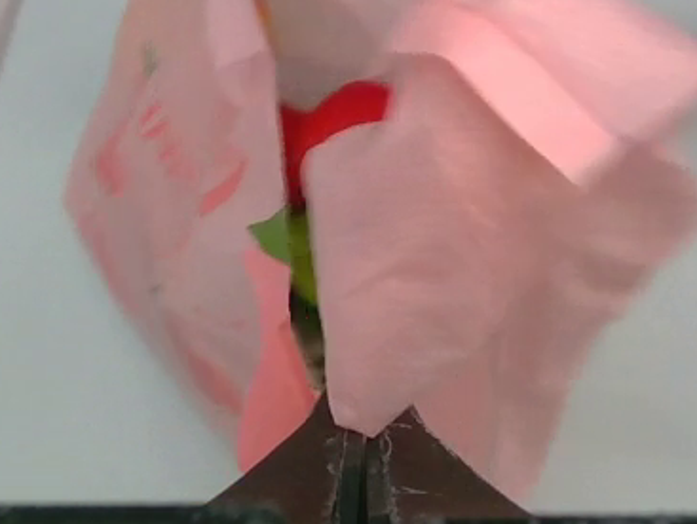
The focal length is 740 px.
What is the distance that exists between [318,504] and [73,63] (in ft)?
1.89

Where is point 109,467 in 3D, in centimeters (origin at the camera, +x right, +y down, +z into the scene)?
(-15.4, 13.2, 47.9)

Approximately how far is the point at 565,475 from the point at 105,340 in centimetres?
30.9

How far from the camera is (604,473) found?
37.8 centimetres

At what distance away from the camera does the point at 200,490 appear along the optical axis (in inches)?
17.83

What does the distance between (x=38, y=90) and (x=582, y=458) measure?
0.48 metres

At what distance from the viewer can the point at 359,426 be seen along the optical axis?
10.7 centimetres

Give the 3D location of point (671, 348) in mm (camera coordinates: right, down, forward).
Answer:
(169, 44, 383)

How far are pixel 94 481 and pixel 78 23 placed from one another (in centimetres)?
35.0

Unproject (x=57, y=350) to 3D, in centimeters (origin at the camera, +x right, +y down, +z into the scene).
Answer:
(-20.1, 6.0, 51.7)

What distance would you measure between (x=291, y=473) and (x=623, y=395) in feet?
1.10

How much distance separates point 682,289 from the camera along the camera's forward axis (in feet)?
1.28

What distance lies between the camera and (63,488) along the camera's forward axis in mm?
487

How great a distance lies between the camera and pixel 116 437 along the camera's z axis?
19.02 inches

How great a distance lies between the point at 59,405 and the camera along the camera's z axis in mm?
505

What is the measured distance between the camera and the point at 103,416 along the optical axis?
0.49 meters

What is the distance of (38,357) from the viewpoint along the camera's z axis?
0.52 m
